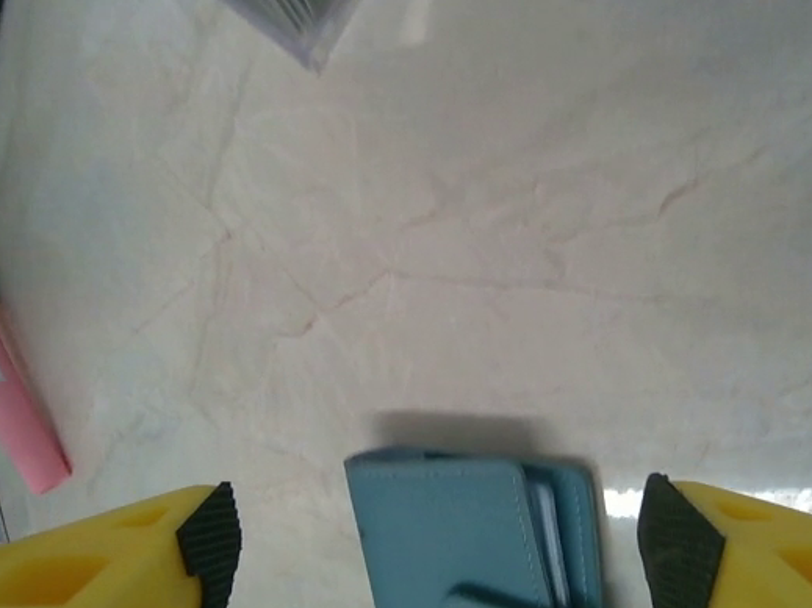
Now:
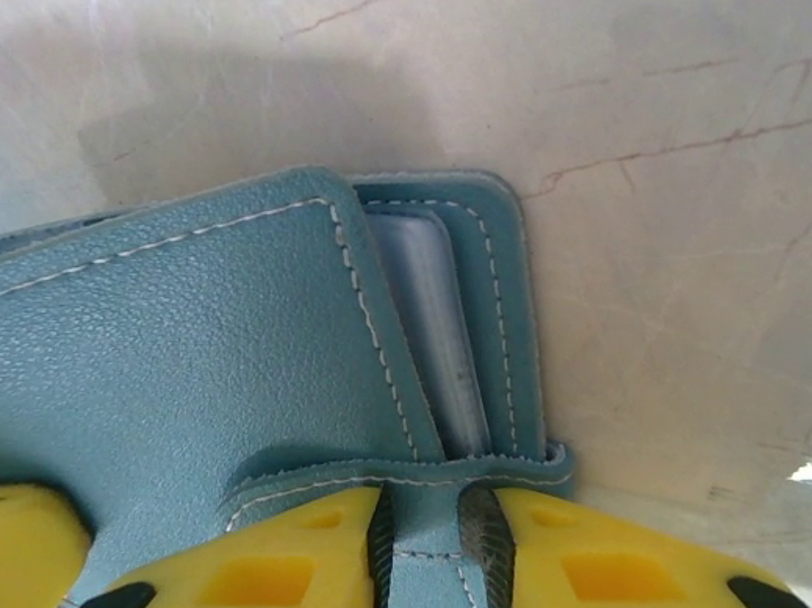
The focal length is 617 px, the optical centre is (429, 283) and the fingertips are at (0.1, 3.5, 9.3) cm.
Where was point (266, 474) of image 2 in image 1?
[466, 594]
